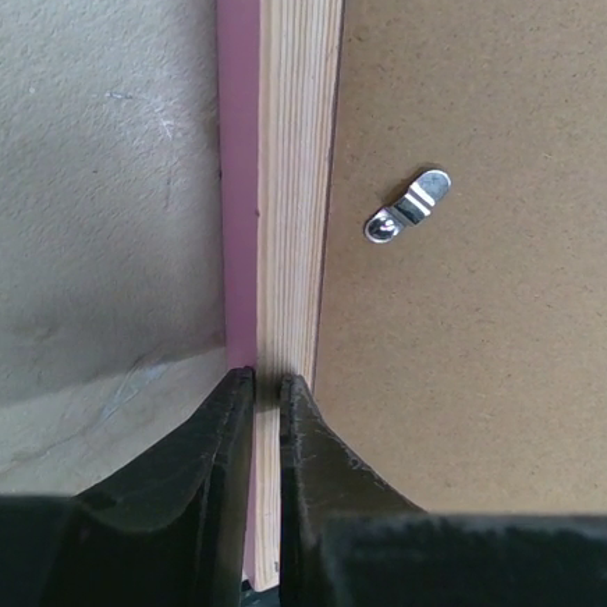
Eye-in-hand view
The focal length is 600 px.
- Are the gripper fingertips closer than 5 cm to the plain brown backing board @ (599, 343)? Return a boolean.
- False
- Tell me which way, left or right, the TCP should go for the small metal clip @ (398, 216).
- Right, that's it.
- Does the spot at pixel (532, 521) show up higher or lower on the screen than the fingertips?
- The spot at pixel (532, 521) is lower in the picture.
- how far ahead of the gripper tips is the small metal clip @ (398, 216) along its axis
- About 0.023 m.
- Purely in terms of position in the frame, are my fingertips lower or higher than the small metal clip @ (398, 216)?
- The fingertips are lower in the frame.
